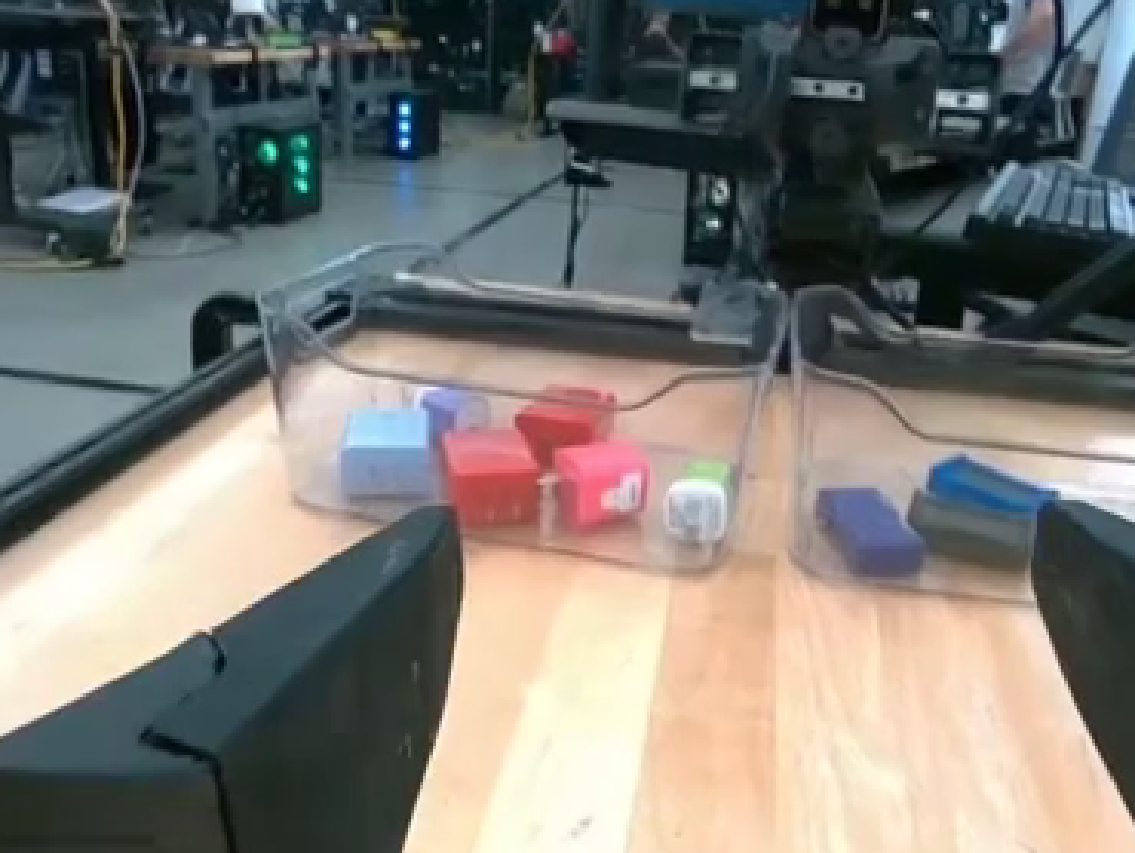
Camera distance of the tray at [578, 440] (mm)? 514 millimetres
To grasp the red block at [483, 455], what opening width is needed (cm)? 4.4 centimetres
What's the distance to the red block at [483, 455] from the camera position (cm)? 47.8 centimetres
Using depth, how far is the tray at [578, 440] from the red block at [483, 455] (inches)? 2.2 inches
